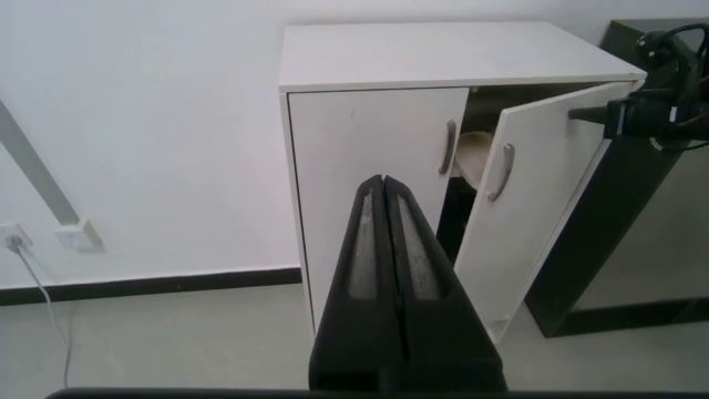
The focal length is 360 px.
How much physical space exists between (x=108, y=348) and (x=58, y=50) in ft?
2.501

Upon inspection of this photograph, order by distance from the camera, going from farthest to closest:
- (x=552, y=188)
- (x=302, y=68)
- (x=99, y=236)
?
(x=99, y=236)
(x=552, y=188)
(x=302, y=68)

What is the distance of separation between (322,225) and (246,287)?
0.627 metres

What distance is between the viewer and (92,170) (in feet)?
2.590

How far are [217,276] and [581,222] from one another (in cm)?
96.5

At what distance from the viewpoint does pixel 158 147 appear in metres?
0.771

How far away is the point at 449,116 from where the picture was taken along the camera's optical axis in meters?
0.493

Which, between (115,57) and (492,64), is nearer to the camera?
(492,64)

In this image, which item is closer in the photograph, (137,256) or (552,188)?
(552,188)

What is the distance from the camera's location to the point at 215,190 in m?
0.863

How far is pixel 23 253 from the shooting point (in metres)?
0.935

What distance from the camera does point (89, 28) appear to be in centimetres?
60.8

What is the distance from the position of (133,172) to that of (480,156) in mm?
741

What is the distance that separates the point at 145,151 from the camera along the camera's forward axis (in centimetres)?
77.3

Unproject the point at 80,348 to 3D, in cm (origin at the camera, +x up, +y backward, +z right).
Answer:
(-39.6, -97.1, -74.5)

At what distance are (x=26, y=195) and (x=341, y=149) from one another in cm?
80.0

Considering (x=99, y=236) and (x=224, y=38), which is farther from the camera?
(x=99, y=236)

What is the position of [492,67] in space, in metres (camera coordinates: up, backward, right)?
(0.184, -0.489, 0.187)

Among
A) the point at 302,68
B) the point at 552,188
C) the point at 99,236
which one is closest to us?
the point at 302,68

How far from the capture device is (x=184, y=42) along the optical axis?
640mm

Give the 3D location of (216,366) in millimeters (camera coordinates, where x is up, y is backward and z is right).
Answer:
(-429, -943, -362)

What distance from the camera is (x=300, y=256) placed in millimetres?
630

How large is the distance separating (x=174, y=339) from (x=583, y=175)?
1052mm
